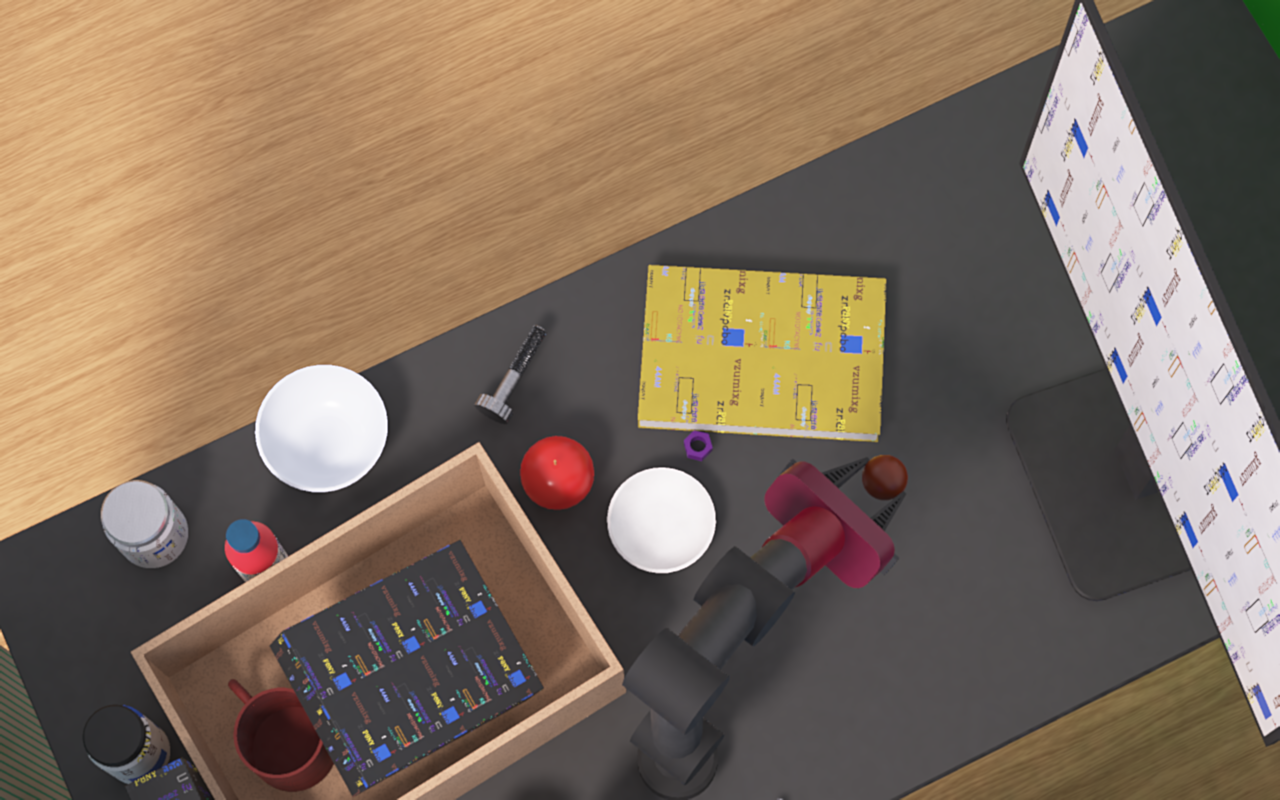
1. Depth estimate for the bolt @ [510, 380], please.
The bolt @ [510, 380] sits about 2.4 meters away.
2. What's the distance to the bowl @ [321, 428] from the camera position?
It's 2.4 meters away.
3. Find the real distance, not the image one, between the bolt @ [510, 380] and the bowl @ [321, 428].
Looks like 0.2 meters.
